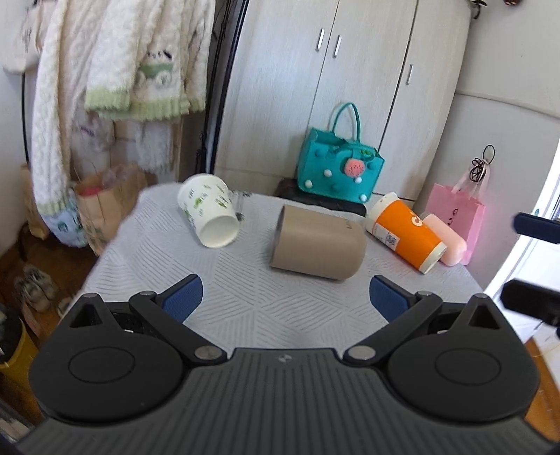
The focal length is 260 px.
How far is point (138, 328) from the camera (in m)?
0.081
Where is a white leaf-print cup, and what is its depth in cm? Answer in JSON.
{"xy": [203, 198], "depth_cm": 30.6}
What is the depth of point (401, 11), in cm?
76.5
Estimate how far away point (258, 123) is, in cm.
96.1
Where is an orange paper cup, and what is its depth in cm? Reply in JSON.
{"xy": [391, 222], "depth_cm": 39.0}
